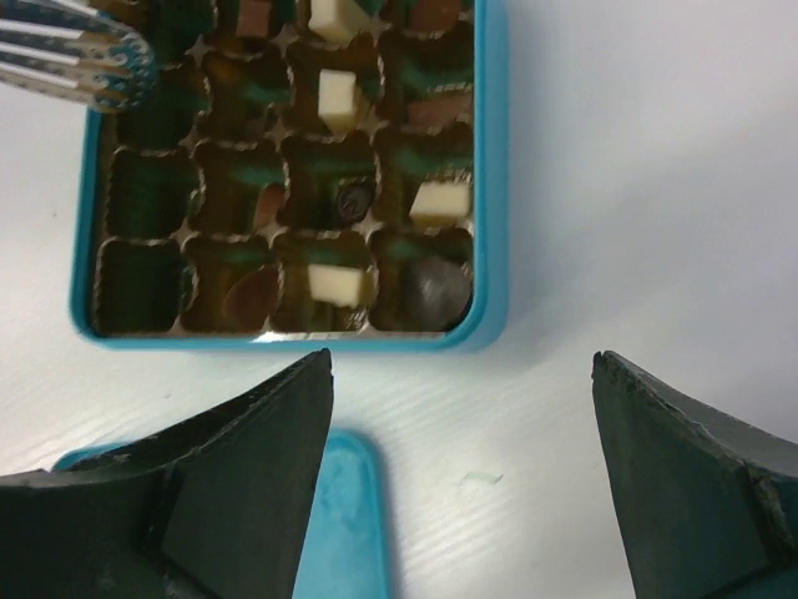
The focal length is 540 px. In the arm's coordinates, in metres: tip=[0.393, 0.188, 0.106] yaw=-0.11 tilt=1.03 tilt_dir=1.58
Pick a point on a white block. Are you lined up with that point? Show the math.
White block: pixel (338, 281)
Going straight down, the gripper lands at: (504, 367)
Gap right in the image ≈ -0.069 m
Gap up in the image ≈ 0.037 m
Image right, in the arm's axes = (cos(yaw), sin(yaw)) = (cos(-0.11), sin(-0.11)) = (0.994, -0.110)
Image up, in the arm's axes = (-sin(yaw), cos(yaw)) = (0.110, 0.994)
Move = gap right × image right + gap up × image up = -0.069 × (0.994, -0.110) + 0.037 × (0.110, 0.994) = (-0.065, 0.044) m
Goal = tip + move = (0.393, 0.188) + (-0.065, 0.044) = (0.328, 0.232) m
Distance to move = √((-0.065)² + 0.044²) = 0.078 m
Lined up (within 0.02 m)? 0.078 ≥ 0.02, so no
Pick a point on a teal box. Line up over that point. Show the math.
Teal box: pixel (170, 242)
Going straight down, the gripper lands at: (504, 367)
Gap right in the image ≈ -0.149 m
Gap up in the image ≈ 0.056 m
Image right, in the arm's axes = (cos(yaw), sin(yaw)) = (cos(-0.11), sin(-0.11)) = (0.994, -0.110)
Image up, in the arm's axes = (-sin(yaw), cos(yaw)) = (0.110, 0.994)
Move = gap right × image right + gap up × image up = -0.149 × (0.994, -0.110) + 0.056 × (0.110, 0.994) = (-0.142, 0.072) m
Goal = tip + move = (0.393, 0.188) + (-0.142, 0.072) = (0.251, 0.260) m
Distance to move = √((-0.142)² + 0.072²) = 0.159 m
Lined up before moving (within 0.02 m)? 0.159 ≥ 0.02, so no
